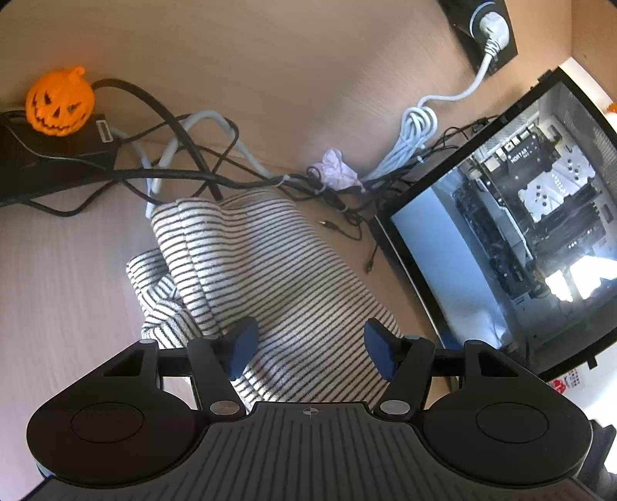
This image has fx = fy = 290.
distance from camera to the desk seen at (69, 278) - 13.9 centimeters
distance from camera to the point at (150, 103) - 14.7 centimeters
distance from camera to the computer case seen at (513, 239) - 35.2 centimeters
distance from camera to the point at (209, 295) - 13.8 centimeters
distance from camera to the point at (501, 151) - 40.2 centimeters
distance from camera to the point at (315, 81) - 25.9 centimeters
